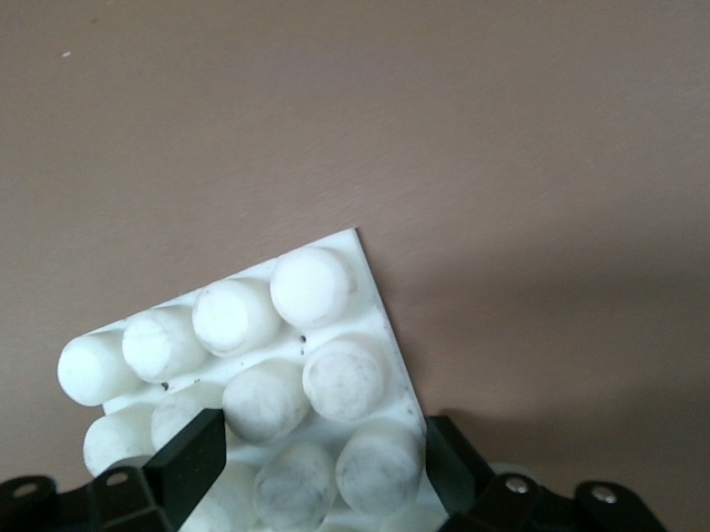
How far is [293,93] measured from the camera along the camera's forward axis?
16.3 cm

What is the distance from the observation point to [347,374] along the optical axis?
0.137 meters

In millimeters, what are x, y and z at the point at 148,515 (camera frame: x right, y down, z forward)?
(-44, 52, 89)

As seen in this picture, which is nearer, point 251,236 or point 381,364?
point 381,364

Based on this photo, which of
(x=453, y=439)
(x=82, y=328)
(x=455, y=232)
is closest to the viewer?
(x=453, y=439)

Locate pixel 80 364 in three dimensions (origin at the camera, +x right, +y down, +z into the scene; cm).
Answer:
(-10.0, 3.5, 15.3)

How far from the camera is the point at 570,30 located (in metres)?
0.138

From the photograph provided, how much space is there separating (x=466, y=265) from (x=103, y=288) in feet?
0.508

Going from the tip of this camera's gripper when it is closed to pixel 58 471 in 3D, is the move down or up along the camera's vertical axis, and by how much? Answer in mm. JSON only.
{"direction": "down", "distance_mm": 35}

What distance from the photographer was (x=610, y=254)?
0.137 meters

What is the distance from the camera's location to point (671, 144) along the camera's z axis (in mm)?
132

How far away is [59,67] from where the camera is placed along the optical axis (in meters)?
0.191

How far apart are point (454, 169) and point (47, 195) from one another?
18.2cm

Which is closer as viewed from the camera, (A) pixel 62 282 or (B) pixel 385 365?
(B) pixel 385 365

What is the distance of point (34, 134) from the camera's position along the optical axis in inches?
7.70

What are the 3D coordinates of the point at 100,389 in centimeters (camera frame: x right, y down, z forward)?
(-9.4, 4.4, 15.5)

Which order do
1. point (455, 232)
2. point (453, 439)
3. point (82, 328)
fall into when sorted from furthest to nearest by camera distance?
1. point (82, 328)
2. point (455, 232)
3. point (453, 439)

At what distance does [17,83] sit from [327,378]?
0.200 m

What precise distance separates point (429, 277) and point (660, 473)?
0.313 ft

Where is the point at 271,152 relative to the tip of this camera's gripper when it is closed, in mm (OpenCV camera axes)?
(-23, -104, 2)

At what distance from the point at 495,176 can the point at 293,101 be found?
0.080 m

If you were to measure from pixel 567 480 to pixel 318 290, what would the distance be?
10.4 centimetres

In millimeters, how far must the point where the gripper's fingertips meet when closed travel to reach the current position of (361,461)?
28

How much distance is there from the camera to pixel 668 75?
0.131 meters

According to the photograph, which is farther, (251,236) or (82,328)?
(82,328)

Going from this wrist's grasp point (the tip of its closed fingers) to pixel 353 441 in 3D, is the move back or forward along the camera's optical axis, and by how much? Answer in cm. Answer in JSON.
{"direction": "back", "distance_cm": 2.0}

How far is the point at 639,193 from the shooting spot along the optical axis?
134 mm
